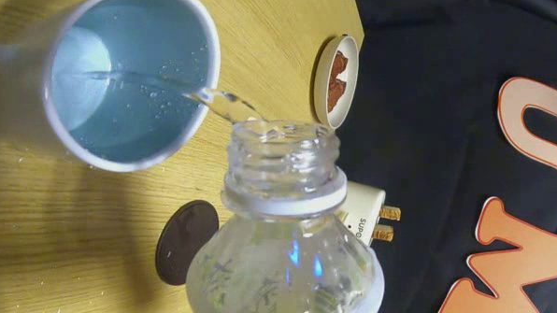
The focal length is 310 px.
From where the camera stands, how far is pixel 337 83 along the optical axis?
1.898ft

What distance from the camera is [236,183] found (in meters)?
0.08

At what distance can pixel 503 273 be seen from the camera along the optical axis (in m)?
0.50

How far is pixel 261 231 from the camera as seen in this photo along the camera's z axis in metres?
0.08

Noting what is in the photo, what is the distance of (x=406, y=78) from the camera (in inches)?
27.83

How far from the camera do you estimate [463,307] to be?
1.679 ft

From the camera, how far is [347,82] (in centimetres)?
61.8

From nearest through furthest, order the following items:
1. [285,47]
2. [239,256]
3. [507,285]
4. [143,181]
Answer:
[239,256], [143,181], [285,47], [507,285]

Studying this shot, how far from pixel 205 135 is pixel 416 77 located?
61.0 cm

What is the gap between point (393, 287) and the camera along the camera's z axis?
1.914ft

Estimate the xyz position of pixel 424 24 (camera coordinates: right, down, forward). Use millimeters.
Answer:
(394, -461, 729)

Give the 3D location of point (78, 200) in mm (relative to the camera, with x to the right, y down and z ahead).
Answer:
(-132, 24, 171)

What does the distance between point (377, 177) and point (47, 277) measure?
0.65 metres

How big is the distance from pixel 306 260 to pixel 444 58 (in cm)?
81.9

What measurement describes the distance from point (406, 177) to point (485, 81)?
0.38m

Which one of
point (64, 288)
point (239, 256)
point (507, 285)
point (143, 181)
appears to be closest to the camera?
point (239, 256)

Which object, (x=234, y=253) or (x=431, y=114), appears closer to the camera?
(x=234, y=253)

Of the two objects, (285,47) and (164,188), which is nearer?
(164,188)

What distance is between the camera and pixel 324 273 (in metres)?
0.07

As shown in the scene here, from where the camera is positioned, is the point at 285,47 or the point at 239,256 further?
the point at 285,47

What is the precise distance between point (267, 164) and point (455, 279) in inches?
26.64

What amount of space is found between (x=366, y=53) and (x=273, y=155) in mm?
797

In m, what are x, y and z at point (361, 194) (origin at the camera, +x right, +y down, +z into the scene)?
(0.120, 0.061, 0.430)
